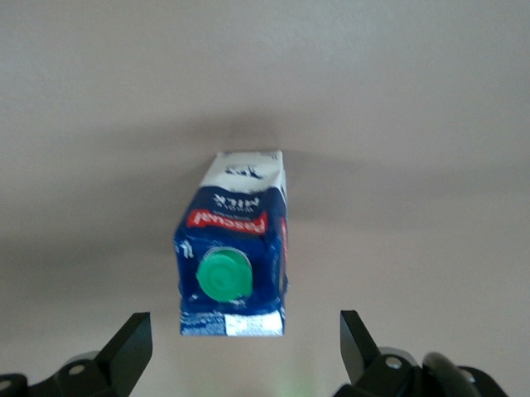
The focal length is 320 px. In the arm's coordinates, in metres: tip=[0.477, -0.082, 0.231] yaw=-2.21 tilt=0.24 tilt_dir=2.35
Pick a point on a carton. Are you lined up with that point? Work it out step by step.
Carton: pixel (233, 249)
Going straight down, the gripper lands at: (250, 280)
Offset right in the picture ≈ -0.010 m
Offset up in the picture ≈ 0.014 m
Picture right, in the arm's axes = (cos(yaw), sin(yaw)) = (cos(-2.21), sin(-2.21)) = (-0.597, -0.803)
Picture up, in the arm's axes = (-sin(yaw), cos(yaw)) = (0.803, -0.597)
Move = offset right × picture right + offset up × picture up = -0.010 × (-0.597, -0.803) + 0.014 × (0.803, -0.597) = (0.017, 0.000) m
Target = tip + move = (0.477, -0.082) + (0.017, 0.000) = (0.494, -0.082) m
Distance to move = √(0.017² + 0.000²) = 0.017 m
Lined up (within 0.02 m)? 0.017 < 0.02, so yes
